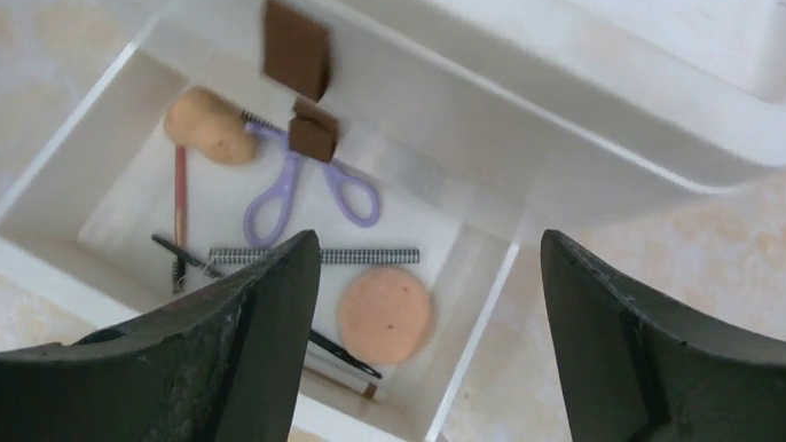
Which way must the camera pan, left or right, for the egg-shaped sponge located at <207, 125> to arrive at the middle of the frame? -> left
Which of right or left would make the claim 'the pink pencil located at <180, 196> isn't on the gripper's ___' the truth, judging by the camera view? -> right
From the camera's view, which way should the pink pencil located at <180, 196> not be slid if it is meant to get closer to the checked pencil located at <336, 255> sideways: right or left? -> left
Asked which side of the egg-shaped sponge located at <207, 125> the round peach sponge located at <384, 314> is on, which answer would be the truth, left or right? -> right
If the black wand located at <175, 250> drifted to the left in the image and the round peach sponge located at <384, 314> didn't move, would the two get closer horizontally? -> no
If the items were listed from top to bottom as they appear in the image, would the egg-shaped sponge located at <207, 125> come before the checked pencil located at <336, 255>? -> yes
